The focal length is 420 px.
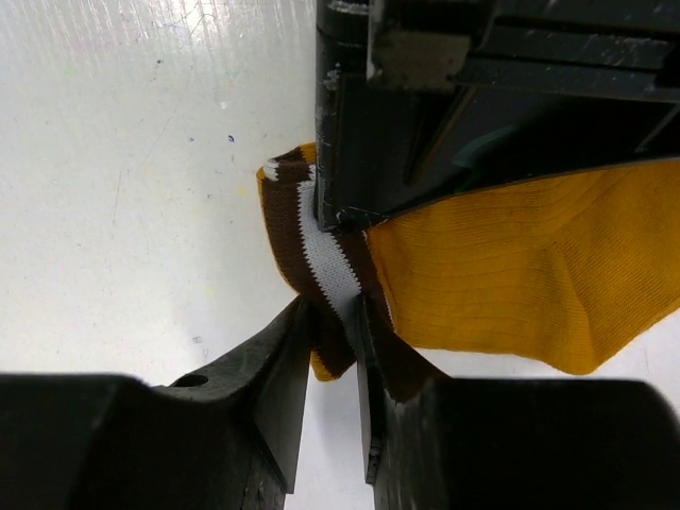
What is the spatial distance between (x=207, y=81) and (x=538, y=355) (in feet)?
0.51

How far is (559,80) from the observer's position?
2.43 inches

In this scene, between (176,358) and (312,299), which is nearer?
(312,299)

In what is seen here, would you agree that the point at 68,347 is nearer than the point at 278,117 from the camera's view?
No

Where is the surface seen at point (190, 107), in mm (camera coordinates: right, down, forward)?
(-51, -47, 135)

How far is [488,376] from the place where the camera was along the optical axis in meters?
0.18

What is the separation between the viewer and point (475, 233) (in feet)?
0.47

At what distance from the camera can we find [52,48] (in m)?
0.13

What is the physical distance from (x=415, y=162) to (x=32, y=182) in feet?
0.44

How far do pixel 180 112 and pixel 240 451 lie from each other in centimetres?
11.2

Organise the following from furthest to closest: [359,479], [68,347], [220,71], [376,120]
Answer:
[359,479] > [68,347] > [220,71] > [376,120]

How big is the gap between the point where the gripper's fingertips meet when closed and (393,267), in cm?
2.5

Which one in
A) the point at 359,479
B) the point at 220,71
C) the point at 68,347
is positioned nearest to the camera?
the point at 220,71

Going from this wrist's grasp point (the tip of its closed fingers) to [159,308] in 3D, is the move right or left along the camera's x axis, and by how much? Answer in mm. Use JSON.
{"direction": "left", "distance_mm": 69}

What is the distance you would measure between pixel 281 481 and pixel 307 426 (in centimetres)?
9.3

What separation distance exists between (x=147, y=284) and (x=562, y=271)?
0.15m

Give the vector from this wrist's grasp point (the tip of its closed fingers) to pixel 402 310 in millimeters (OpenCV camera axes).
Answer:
(25, 3, 8)

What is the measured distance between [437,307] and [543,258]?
0.04 meters

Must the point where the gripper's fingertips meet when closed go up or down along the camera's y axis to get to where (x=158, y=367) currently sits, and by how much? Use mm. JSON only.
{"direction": "down", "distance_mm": 29}

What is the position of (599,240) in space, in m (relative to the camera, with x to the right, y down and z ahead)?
(0.087, -0.004, 0.143)

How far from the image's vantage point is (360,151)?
8.9cm

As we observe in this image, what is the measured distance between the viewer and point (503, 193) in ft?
0.46

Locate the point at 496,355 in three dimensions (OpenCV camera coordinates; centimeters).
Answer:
(6.1, 4.2, 17.2)

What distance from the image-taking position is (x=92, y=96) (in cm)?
13.4

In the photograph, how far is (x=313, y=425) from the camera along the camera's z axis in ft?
0.61

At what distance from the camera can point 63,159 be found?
14.1 centimetres
